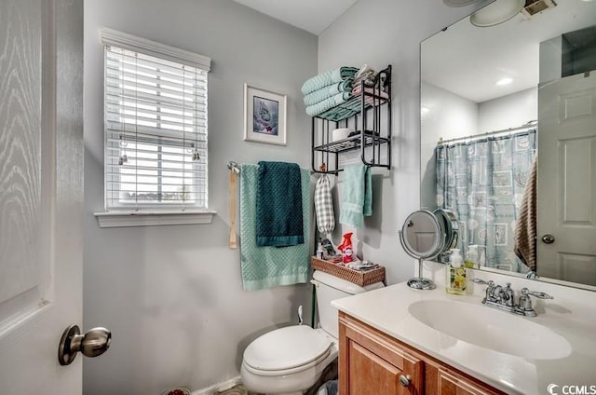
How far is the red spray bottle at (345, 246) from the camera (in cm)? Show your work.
Opposite edges: (345, 233), (345, 263)
Actual size ≈ 18.3 cm
Size in the image = 263 − 233 = 30 px
Focal length ≈ 270 px
Distance from the camera = focal length × actual size ÷ size in the image = 270 × 18.3 ÷ 30 = 164.7 cm
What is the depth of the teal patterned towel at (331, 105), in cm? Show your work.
Opposite edges: (306, 113), (350, 95)
Actual size ≈ 28.7 cm
Size in the image = √((350 − 306)² + (113 − 95)²) = 48 px
Distance from the camera = focal length × actual size ÷ size in the image = 270 × 28.7 ÷ 48 = 161.4 cm
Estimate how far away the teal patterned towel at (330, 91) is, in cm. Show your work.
Opposite edges: (303, 101), (351, 83)
Actual size ≈ 30.3 cm
Size in the image = √((351 − 303)² + (101 − 83)²) = 51 px
Distance from the camera = focal length × actual size ÷ size in the image = 270 × 30.3 ÷ 51 = 160.4 cm
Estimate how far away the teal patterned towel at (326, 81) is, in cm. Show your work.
Opposite edges: (301, 88), (358, 69)
Actual size ≈ 35.7 cm
Size in the image = √((358 − 301)² + (88 − 69)²) = 60 px
Distance from the camera = focal length × actual size ÷ size in the image = 270 × 35.7 ÷ 60 = 160.7 cm
